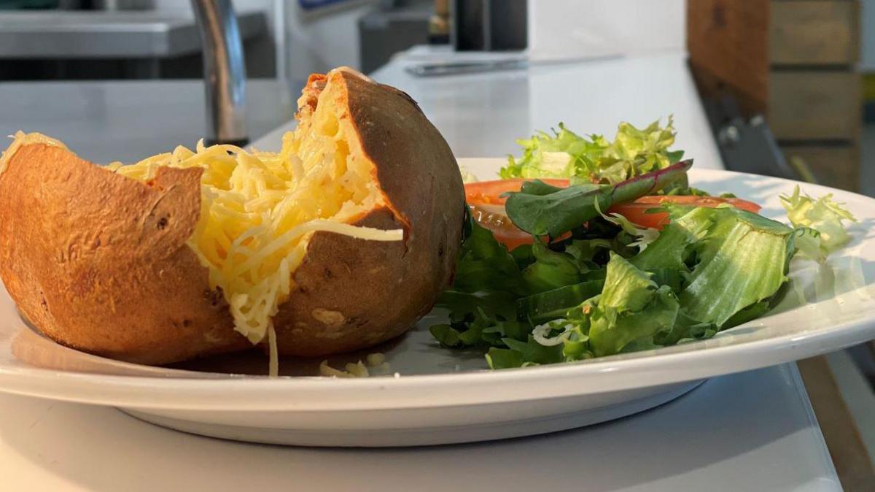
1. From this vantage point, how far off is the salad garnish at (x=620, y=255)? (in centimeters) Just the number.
48.0
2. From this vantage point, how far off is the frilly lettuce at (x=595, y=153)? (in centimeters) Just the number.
64.7
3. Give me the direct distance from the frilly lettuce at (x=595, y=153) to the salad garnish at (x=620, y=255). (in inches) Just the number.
6.8
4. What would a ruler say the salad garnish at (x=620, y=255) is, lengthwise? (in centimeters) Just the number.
12.1
